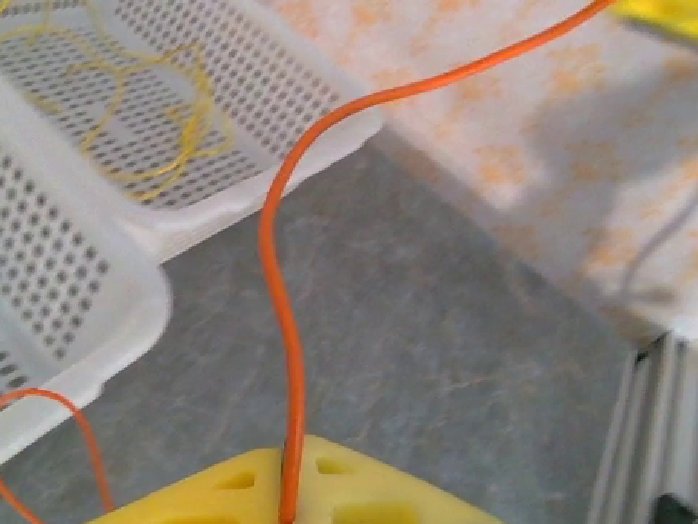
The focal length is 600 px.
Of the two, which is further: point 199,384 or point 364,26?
point 364,26

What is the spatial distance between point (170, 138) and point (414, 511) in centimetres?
47.8

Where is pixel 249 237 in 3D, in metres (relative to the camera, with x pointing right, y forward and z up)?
(-0.080, 0.478, 0.020)

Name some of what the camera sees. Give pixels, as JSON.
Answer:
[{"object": "orange cable", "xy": [292, 341]}]

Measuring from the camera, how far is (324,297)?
475 millimetres

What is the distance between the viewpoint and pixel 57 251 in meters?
0.302

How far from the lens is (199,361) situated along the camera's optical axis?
15.23 inches

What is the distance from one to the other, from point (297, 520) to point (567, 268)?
0.669 m

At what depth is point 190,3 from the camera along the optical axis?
530mm

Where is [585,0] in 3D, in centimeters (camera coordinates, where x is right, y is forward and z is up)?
(21.3, 56.0, 23.7)

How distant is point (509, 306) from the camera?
1.879 ft

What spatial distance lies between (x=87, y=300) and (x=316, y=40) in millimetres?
494

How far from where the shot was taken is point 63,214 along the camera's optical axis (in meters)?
0.293

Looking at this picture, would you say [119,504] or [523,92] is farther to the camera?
[523,92]

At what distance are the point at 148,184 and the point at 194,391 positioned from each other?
0.577ft

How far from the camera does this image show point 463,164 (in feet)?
2.254

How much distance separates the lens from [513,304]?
1.897ft

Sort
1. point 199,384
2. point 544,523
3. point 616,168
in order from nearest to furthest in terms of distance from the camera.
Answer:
1. point 199,384
2. point 544,523
3. point 616,168
